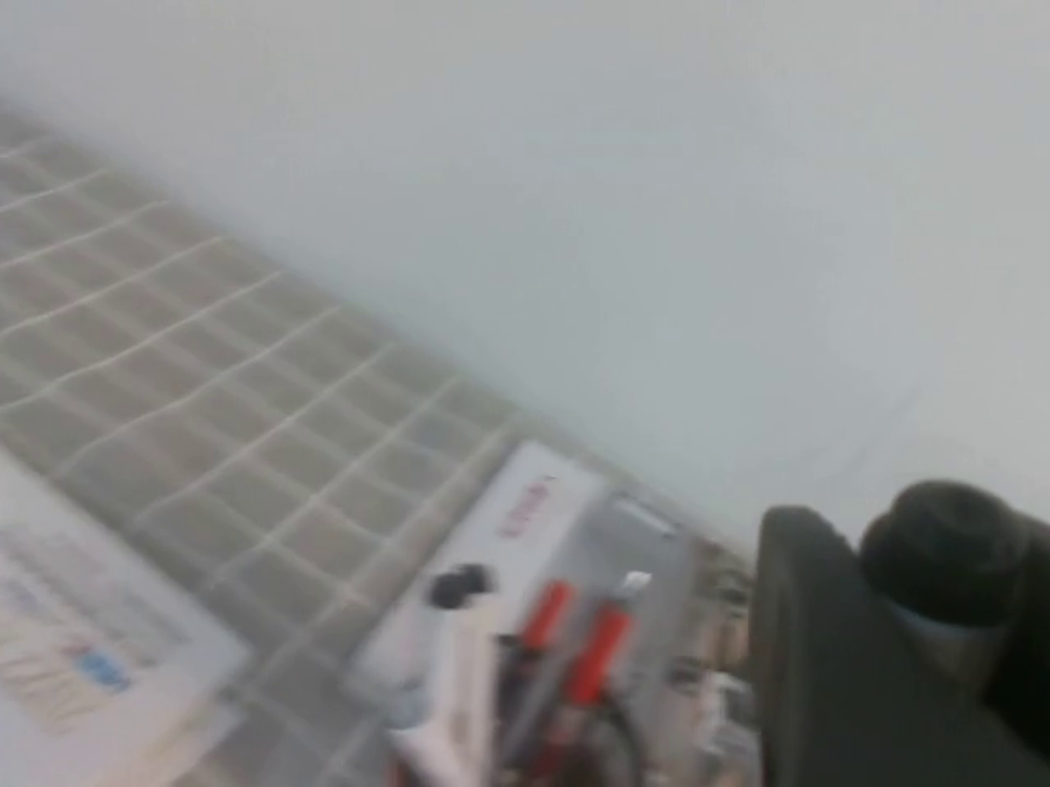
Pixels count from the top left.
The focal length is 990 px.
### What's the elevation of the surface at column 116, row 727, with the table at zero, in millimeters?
27 millimetres.

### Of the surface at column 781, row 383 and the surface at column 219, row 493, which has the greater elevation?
The surface at column 781, row 383.

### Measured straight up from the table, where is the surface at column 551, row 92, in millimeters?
202 millimetres.

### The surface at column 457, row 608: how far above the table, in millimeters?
140 millimetres.

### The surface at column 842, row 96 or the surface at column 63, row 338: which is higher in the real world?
The surface at column 842, row 96.

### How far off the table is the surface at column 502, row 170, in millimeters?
144 millimetres.

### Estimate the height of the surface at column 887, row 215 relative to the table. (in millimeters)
225 millimetres.

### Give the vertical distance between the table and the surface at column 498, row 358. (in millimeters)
20 millimetres.

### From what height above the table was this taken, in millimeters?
389 millimetres.

